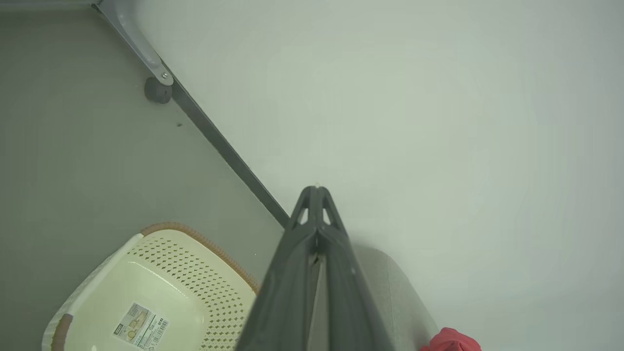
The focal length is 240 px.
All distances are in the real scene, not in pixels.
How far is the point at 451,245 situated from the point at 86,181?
97.0 cm

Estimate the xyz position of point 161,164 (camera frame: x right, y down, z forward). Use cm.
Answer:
(-36.0, -5.1, 54.9)

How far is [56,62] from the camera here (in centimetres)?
41.4

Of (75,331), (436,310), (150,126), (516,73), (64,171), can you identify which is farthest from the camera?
(436,310)

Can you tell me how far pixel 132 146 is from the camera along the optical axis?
0.503 m

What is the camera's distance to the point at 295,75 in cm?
55.4

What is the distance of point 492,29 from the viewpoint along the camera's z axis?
441mm

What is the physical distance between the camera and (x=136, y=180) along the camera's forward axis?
48.9cm

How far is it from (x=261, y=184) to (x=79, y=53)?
20.28 inches

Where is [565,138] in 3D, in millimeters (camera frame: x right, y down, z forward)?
(592, -111, 522)

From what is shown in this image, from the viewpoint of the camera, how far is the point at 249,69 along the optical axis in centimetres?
56.2

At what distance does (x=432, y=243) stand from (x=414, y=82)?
528 mm

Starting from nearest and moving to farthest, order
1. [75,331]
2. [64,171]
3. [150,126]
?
[75,331] < [64,171] < [150,126]

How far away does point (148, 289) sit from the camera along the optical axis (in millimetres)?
446

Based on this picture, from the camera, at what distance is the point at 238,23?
0.508 metres

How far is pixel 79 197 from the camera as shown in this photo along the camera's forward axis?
1.288 feet

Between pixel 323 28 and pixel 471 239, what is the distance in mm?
747

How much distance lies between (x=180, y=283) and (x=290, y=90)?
19.76 inches

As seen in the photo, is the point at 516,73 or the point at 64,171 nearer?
the point at 64,171

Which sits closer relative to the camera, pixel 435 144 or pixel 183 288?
pixel 183 288

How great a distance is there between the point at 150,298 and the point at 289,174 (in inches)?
17.66

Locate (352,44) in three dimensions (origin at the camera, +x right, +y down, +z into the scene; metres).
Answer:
(0.083, -0.304, 0.500)

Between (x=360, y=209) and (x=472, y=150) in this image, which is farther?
(x=360, y=209)
